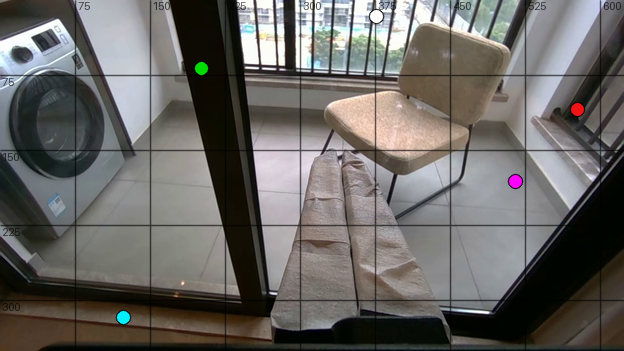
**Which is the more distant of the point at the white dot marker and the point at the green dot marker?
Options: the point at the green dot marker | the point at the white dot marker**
the point at the white dot marker

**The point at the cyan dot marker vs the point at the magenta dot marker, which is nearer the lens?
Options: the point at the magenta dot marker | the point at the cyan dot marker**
the point at the cyan dot marker

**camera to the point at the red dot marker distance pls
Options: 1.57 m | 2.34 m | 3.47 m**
1.57 m

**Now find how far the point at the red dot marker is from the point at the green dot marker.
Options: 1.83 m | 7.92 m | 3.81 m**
1.83 m

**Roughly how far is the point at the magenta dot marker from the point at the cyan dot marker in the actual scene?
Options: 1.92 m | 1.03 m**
1.92 m

